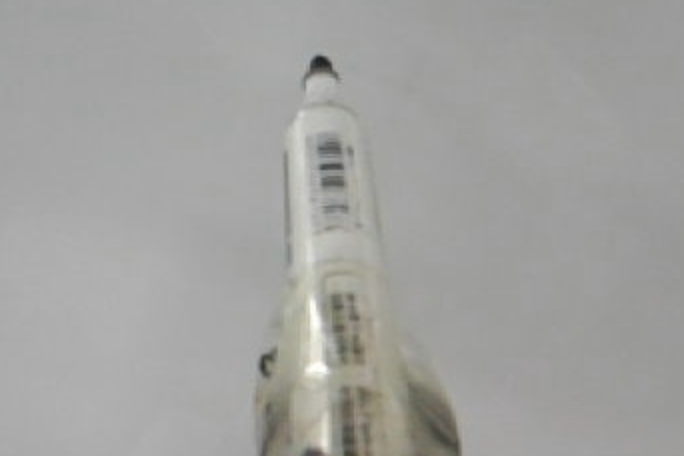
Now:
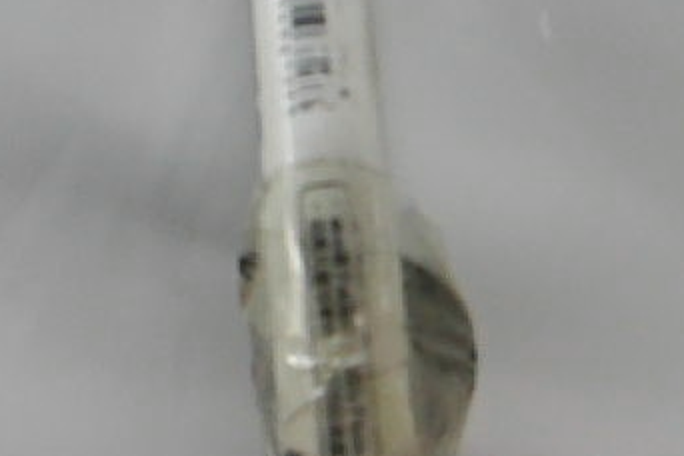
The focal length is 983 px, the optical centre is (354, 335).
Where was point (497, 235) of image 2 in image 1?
[551, 346]
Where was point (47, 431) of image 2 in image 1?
out of view
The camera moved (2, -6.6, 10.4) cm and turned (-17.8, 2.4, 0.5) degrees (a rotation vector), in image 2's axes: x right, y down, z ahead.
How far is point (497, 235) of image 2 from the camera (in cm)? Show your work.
Match in image 1: (551, 346)
Lens distortion: small
Without the rotation = (551, 346) rotated by (17.8, -2.4, -0.5) degrees = (515, 31)
Disparity in y = 31 - 235 = -204 px
Pixels from centre = 31 - 335 = -304 px
Depth = (focal length × move down - pixels from centre × move ahead) / disparity = (983 × (-6.6) - (-304) × 10.4) / (-204) = (-6487.8 - (-3161.6)) / (-204) = -3326.2 / (-204) = 16.3 cm
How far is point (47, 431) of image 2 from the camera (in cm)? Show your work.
Match in image 1: out of view, so can't triangulate
Depth ≈ 22.9 cm
